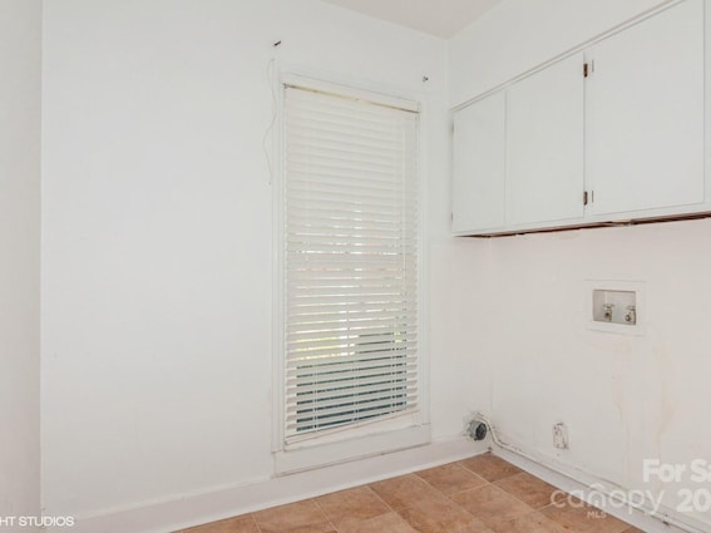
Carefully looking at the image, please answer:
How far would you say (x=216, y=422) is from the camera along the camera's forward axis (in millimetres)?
2218

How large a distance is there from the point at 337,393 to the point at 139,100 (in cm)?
179

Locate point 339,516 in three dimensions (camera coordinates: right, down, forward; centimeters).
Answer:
(-8, 124, 219)

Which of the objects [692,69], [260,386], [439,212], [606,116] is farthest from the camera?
[439,212]

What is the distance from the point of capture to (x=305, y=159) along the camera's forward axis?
7.99 ft

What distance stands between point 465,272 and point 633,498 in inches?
58.4

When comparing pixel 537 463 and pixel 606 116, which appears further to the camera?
pixel 537 463

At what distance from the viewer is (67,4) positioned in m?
1.96

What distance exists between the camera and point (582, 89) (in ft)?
6.53

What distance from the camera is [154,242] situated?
211cm

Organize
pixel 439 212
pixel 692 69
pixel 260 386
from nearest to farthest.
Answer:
pixel 692 69, pixel 260 386, pixel 439 212

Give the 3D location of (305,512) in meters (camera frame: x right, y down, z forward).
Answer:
(-0.25, 1.24, 2.23)

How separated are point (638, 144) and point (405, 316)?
1509 mm

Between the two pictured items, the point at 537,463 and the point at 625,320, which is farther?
the point at 537,463

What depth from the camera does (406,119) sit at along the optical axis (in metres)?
2.72

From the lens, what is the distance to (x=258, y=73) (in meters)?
2.32

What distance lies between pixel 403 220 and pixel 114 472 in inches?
77.2

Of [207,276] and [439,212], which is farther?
[439,212]

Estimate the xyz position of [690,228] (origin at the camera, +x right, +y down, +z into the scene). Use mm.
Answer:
(1465, -165, 1872)

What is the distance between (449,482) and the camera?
251 centimetres

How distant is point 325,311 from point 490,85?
160 centimetres

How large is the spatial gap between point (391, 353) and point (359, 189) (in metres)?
0.99

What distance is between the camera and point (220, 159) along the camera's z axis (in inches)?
87.9
